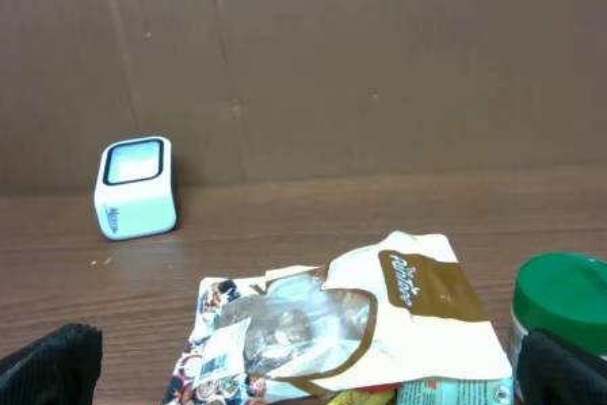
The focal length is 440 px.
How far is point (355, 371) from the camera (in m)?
0.265
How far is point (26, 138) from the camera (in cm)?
66.7
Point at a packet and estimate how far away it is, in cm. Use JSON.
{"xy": [373, 320], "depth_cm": 27.2}
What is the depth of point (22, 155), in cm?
67.9
